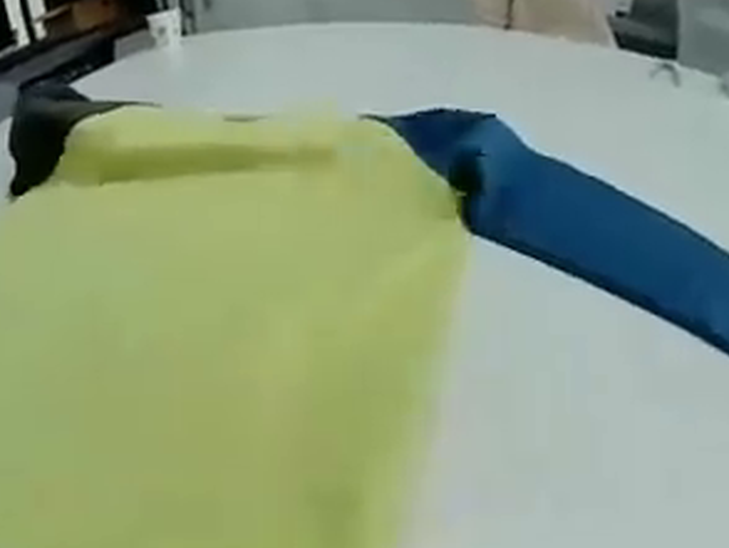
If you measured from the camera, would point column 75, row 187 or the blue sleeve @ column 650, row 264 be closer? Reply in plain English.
The nearer one is the blue sleeve @ column 650, row 264.
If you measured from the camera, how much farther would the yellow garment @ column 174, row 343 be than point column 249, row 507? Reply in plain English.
by 6.8 cm
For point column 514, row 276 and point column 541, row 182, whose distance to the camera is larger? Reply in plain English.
My answer is point column 541, row 182.
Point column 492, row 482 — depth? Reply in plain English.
16.2 cm or so.
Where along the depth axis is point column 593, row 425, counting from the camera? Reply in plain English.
Roughly 17.9 cm.
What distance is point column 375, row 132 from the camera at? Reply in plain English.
It's 35.9 cm away.
